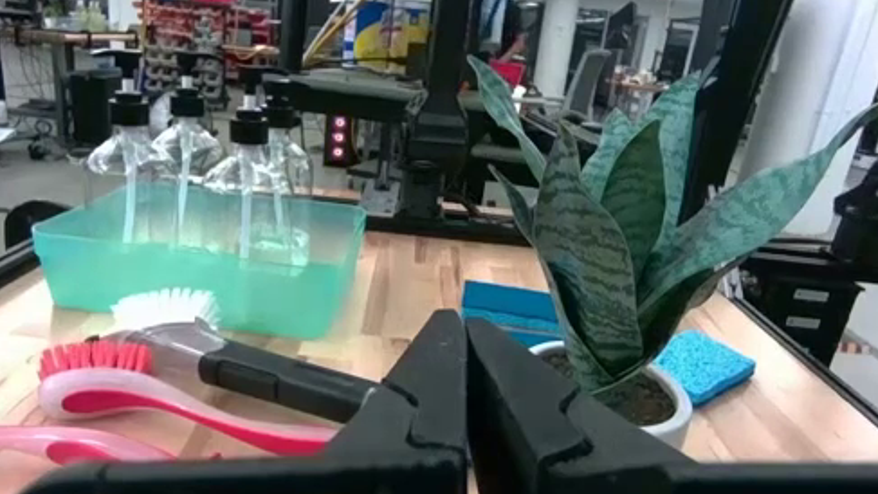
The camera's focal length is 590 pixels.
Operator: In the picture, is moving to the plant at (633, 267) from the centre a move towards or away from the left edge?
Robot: away from
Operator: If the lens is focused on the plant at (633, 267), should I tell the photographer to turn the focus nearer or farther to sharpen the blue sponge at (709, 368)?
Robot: farther
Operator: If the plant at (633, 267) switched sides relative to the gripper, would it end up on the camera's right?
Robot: no
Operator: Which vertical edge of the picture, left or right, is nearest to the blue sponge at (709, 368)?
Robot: right
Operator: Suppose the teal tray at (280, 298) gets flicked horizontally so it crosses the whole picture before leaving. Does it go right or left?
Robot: right
